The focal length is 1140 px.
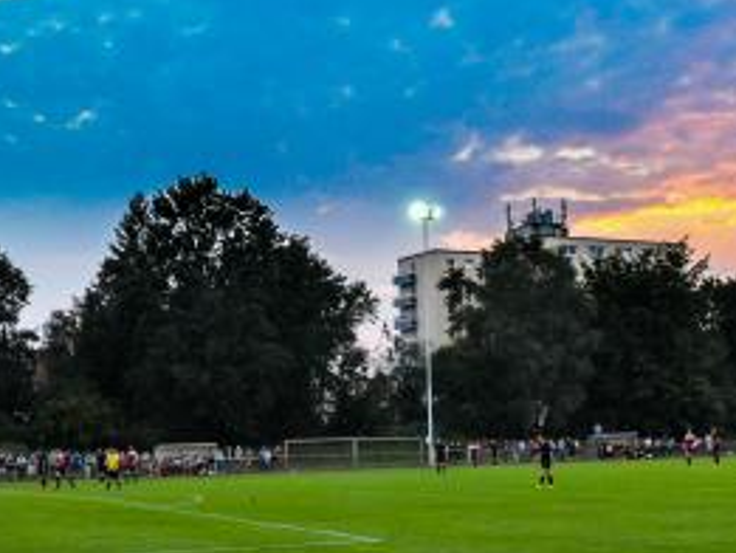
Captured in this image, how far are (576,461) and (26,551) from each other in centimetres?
6062

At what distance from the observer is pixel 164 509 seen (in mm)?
33281

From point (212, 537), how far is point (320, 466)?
161 feet

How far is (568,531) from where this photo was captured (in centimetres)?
2203

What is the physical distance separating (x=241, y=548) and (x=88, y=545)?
3.35 meters

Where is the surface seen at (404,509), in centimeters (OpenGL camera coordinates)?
(98, -620, -3007)

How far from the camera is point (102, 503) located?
122 feet

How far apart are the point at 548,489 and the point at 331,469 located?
107 ft

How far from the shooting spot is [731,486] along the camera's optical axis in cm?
3630

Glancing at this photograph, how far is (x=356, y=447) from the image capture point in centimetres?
7361

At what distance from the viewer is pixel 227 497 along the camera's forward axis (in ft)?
127

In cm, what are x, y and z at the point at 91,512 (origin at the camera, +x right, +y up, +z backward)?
(-789, -675, -3241)

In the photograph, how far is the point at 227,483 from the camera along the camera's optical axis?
52.8 metres

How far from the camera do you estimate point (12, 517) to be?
1205 inches

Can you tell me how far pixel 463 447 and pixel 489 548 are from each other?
59.2m

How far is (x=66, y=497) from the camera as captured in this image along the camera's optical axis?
41.5 meters

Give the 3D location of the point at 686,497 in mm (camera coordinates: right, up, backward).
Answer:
(8813, -6138, -31186)
